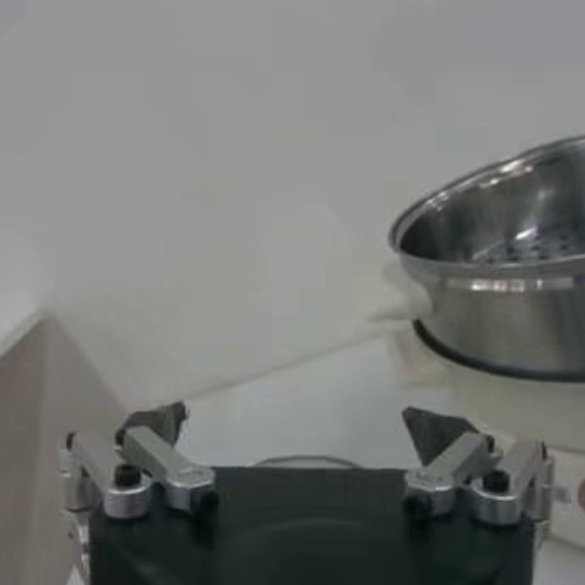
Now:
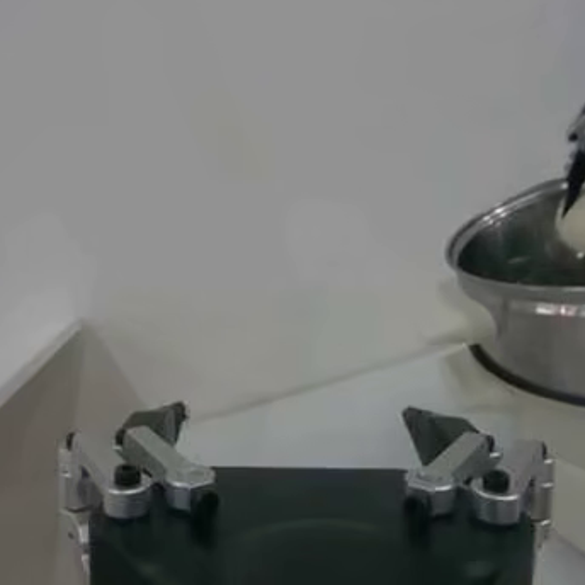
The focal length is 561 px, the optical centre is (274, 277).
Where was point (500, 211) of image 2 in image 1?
[443, 195]
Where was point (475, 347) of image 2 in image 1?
[417, 324]
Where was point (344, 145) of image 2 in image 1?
[301, 131]
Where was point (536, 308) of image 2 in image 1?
[472, 285]
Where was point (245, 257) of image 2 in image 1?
[206, 243]
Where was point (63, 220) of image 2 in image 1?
[23, 209]
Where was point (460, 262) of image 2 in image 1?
[402, 245]
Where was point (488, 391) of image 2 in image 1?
[428, 366]
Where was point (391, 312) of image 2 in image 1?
[351, 295]
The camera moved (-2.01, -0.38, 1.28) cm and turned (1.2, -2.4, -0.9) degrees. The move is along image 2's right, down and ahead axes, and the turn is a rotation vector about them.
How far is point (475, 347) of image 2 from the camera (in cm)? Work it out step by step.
Match in image 1: (417, 324)
Lens distortion: small
Corrected for the turn = (417, 324) rotated by (-1.2, 2.4, 0.9) degrees = (442, 339)
Shift in x = 442 - 475 = -33 px
Pixels from centre = 442 - 274 = 168 px
Depth = (focal length * move right - pixels from centre * move ahead) / shift = (561 * (-2.01) - 168 * 1.28) / (-33) = (-1127.61 - 215.04) / (-33) = -1342.65 / (-33) = 40.7 cm
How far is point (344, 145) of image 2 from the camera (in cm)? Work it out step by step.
Match in image 1: (301, 131)
Lens distortion: small
Corrected for the turn = (301, 131) rotated by (-1.2, 2.4, 0.9) degrees = (327, 144)
Shift in x = 327 - 344 = -17 px
Pixels from centre = 327 - 274 = 53 px
Depth = (focal length * move right - pixels from centre * move ahead) / shift = (561 * (-2.01) - 53 * 1.28) / (-17) = (-1127.61 - 67.84) / (-17) = -1195.45 / (-17) = 70.3 cm
